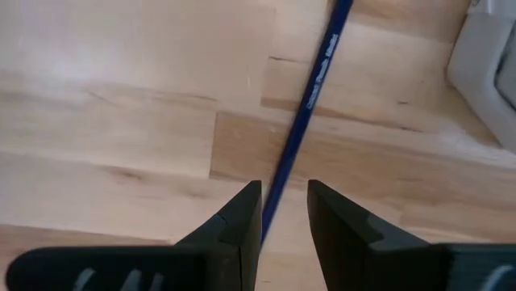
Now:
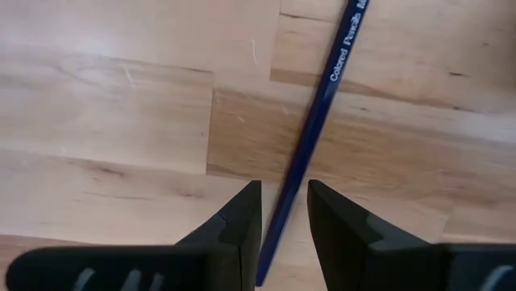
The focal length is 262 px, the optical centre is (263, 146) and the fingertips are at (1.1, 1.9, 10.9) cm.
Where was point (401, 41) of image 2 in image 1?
[360, 78]
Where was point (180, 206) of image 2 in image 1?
[187, 204]
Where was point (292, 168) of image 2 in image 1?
[278, 174]
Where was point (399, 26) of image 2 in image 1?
[358, 67]
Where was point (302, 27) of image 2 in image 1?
[284, 67]
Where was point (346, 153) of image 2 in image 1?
[319, 162]
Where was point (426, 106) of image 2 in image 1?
[381, 126]
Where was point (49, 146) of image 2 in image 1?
[80, 155]
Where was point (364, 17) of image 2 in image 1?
[331, 62]
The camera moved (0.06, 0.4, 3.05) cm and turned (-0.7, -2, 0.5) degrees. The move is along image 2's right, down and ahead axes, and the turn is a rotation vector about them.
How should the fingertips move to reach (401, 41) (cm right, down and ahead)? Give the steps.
Same point in image 1: (360, 78)
Lens distortion: small
With the camera's turn undone = (360, 78) rotated by (0.7, 2, -0.5) degrees = (370, 73)
Disparity in y = 73 - 41 = 32 px
Pixels from centre = 73 - 146 = -73 px
Depth = (focal length × move down - pixels from centre × move ahead) / disparity = (262 × 0.4 - (-73) × 3.05) / 32 = (104.8 - (-222.65)) / 32 = 327.45 / 32 = 10.2 cm
Right of the camera = (x - centre x) × depth / focal length = (401 - 263) × 10.2 / 262 = 5.4 cm
Down from the camera = (y - centre y) × depth / focal length = (41 - 146) × 10.2 / 262 = -4.1 cm
Offset = (right, down, depth) - fingertips = (5.4, -4.1, 10.2) - (1.1, 1.9, 10.9) = (4.3, -6.0, -0.7) cm
Would closing now pinch that exact spot? no
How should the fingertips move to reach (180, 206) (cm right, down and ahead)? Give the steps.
Same point in image 1: (187, 204)
Lens distortion: small
With the camera's turn undone = (187, 204) rotated by (0.7, 2, -0.5) degrees = (197, 201)
Disparity in x = 197 - 180 = 17 px
Pixels from centre = 197 - 263 = -66 px
Depth = (focal length × move right - pixels from centre × move ahead) / disparity = (262 × 0.06 - (-66) × 3.05) / 17 = (15.72 - (-201.3)) / 17 = 217.02 / 17 = 12.8 cm
Right of the camera = (x - centre x) × depth / focal length = (180 - 263) × 12.8 / 262 = -4.1 cm
Down from the camera = (y - centre y) × depth / focal length = (206 - 146) × 12.8 / 262 = 2.9 cm
Offset = (right, down, depth) - fingertips = (-4.1, 2.9, 12.8) - (1.1, 1.9, 10.9) = (-5.2, 1.0, 1.9) cm
Would closing now pinch that exact spot? no
